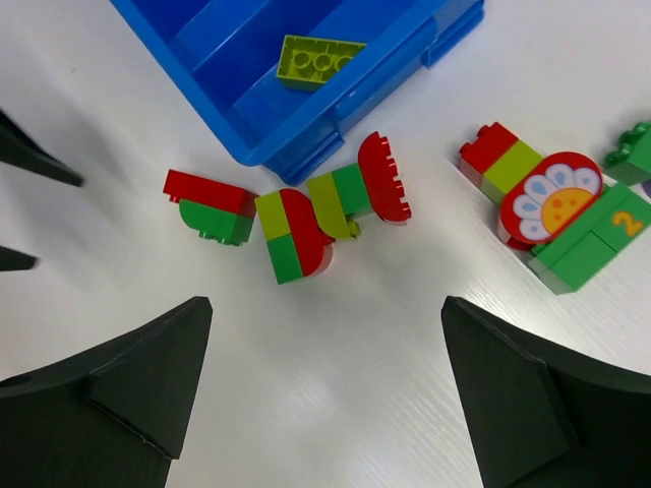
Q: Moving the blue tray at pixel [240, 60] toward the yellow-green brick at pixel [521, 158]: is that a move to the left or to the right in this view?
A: right
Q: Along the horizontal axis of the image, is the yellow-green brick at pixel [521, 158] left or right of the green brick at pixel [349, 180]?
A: right
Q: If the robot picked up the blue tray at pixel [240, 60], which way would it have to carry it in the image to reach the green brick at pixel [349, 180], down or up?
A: down
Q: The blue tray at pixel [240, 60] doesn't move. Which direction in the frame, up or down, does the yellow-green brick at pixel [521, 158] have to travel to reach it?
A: up
